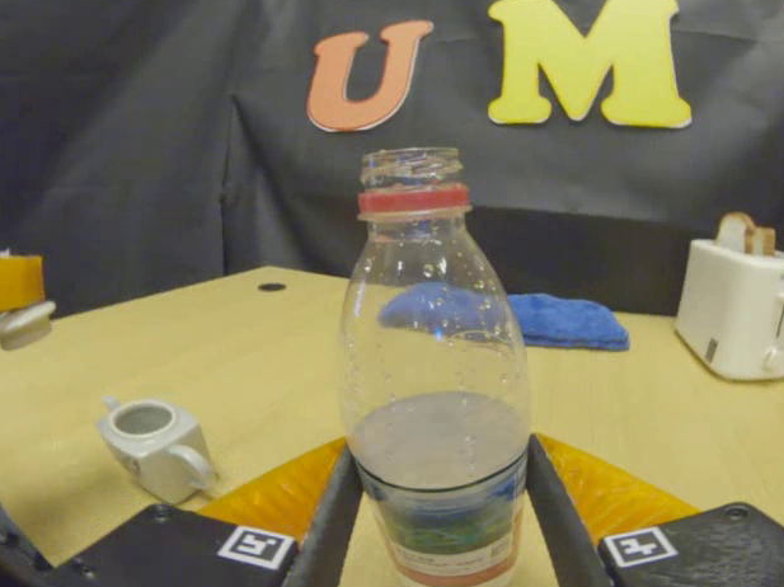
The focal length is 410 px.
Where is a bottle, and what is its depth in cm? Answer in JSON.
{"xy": [431, 347], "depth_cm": 10.0}
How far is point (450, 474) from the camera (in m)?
0.100
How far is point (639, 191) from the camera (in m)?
0.602
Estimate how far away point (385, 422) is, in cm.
10.2
